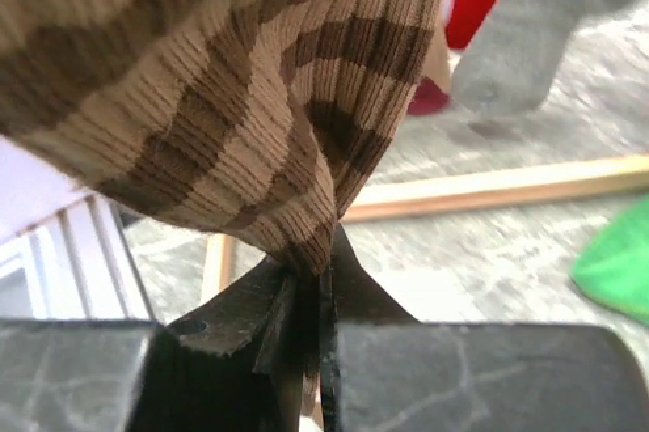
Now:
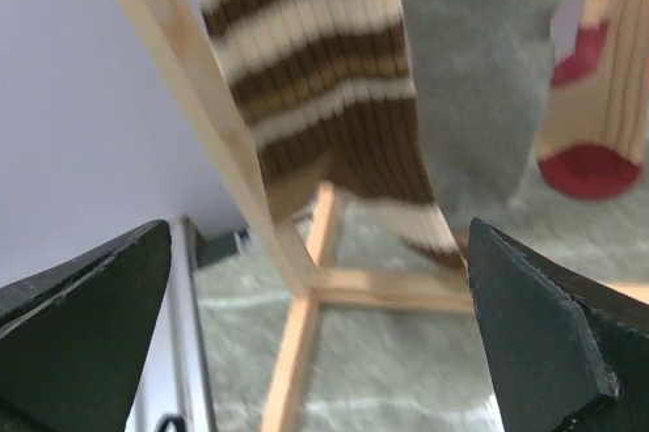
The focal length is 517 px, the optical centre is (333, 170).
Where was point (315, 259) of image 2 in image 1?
hidden
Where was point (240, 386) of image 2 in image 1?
[177, 305]
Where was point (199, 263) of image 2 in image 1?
[125, 223]
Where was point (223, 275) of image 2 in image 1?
[147, 227]
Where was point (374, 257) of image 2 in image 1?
hidden
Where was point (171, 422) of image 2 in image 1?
hidden
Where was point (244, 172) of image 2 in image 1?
hidden
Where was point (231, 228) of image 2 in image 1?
hidden
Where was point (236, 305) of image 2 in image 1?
[164, 248]
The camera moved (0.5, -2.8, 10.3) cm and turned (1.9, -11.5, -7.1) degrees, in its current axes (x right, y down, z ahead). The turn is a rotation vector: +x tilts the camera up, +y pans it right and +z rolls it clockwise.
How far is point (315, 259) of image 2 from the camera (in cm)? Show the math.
Same point in image 1: hidden, so can't triangulate
Depth ≈ 36.0 cm
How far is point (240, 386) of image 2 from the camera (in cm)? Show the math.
Same point in image 1: (177, 305)
Lens distortion: small
Corrected for the turn = (177, 305) rotated by (-1.9, 11.5, 7.1) degrees = (268, 304)
Parallax in y = 304 - 386 = -82 px
Pixels from centre = 304 - 170 = 134 px
Depth = (focal length · move down - pixels from centre · move ahead) / parallax = (517 · (-2.8) - 134 · 10.3) / (-82) = (-1447.6 - 1380.2) / (-82) = -2827.8 / (-82) = 34.5 cm
